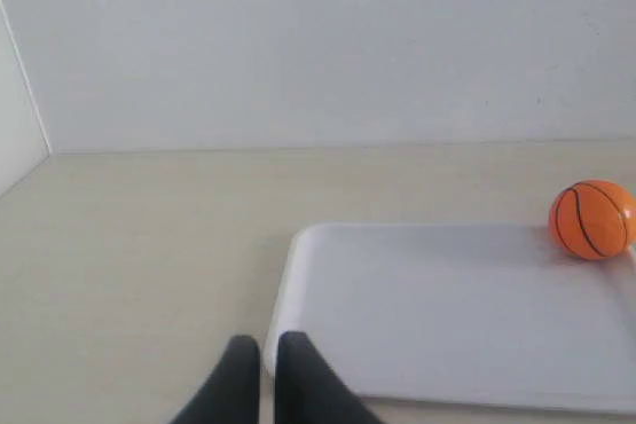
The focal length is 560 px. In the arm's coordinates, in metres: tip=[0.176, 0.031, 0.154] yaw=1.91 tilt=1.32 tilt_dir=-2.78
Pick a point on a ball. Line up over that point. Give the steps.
Ball: pixel (594, 212)
Where the gripper would land: below the image
Offset right in the image ≈ 0.219 m
Offset up in the image ≈ 0.268 m
Image right, in the arm's axes = (cos(yaw), sin(yaw)) = (cos(1.91), sin(1.91)) = (-0.333, 0.943)
Image up, in the arm's axes = (-sin(yaw), cos(yaw)) = (-0.943, -0.333)
Move = offset right · image right + offset up · image up = 0.219 · (-0.333, 0.943) + 0.268 · (-0.943, -0.333) = (-0.326, 0.117) m
Goal = tip + move = (0.176, 0.031) + (-0.326, 0.117) = (-0.150, 0.148) m
Length of the move = √((-0.326)² + 0.117²) = 0.346 m
Lined up before moving (within 0.02 m)? 0.346 ≥ 0.02, so no
